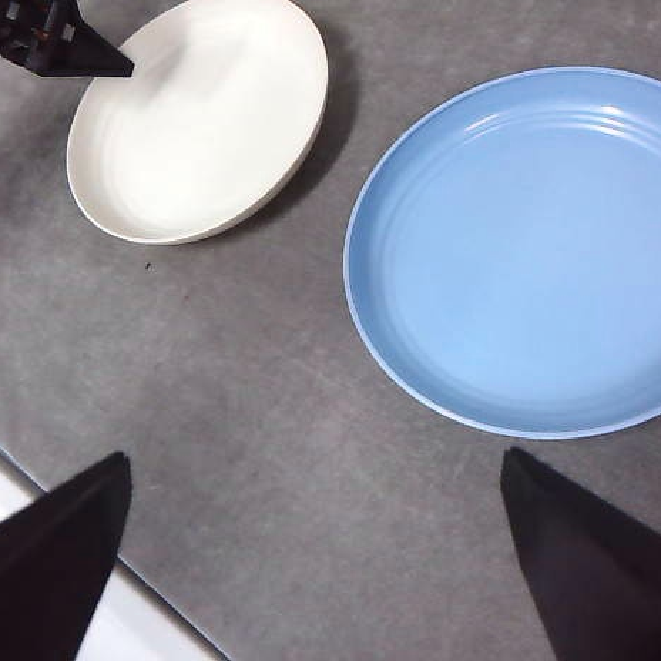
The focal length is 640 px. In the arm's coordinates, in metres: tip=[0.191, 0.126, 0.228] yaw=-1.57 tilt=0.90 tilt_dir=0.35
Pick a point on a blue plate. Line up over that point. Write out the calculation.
Blue plate: pixel (557, 250)
Where the gripper would land: (495, 567)
Offset right in the picture ~ 0.051 m
Offset up in the picture ~ 0.151 m
Picture right, in the arm's axes = (cos(yaw), sin(yaw)) = (cos(-1.57), sin(-1.57)) = (0.001, -1.000)
Picture up, in the arm's axes = (-sin(yaw), cos(yaw)) = (1.000, 0.001)
Move = offset right * picture right + offset up * picture up = 0.051 * (0.001, -1.000) + 0.151 * (1.000, 0.001) = (0.151, -0.051) m
Goal = tip + move = (0.191, 0.126) + (0.151, -0.051) = (0.342, 0.075) m
Length of the move = sqrt(0.151**2 + (-0.051)**2) = 0.159 m
Lined up before moving (within 0.02 m)? 0.159 >= 0.02, so no
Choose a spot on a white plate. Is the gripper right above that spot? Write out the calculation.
White plate: pixel (198, 113)
Where the gripper would land: (495, 567)
Offset right in the picture ~ -0.168 m
Offset up in the picture ~ 0.306 m
Picture right, in the arm's axes = (cos(yaw), sin(yaw)) = (cos(-1.57), sin(-1.57)) = (0.001, -1.000)
Picture up, in the arm's axes = (-sin(yaw), cos(yaw)) = (1.000, 0.001)
Move = offset right * picture right + offset up * picture up = -0.168 * (0.001, -1.000) + 0.306 * (1.000, 0.001) = (0.306, 0.168) m
Goal = tip + move = (0.191, 0.126) + (0.306, 0.168) = (0.497, 0.294) m
Length of the move = sqrt(0.306**2 + 0.168**2) = 0.349 m
Lined up (within 0.02 m)? 0.349 >= 0.02, so no
